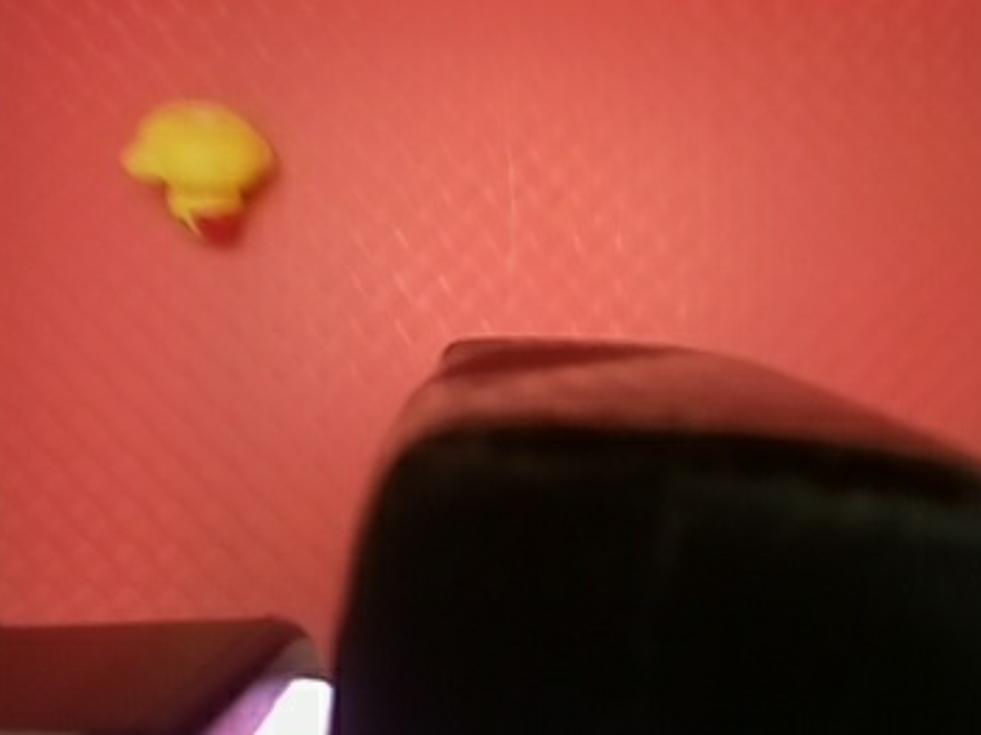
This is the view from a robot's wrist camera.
<question>Determine the physical width of the yellow rubber duck. No need to be exact.</question>
<answer>3cm</answer>
<question>please estimate depth for the rectangular red plastic tray
No need to be exact.</question>
<answer>26cm</answer>
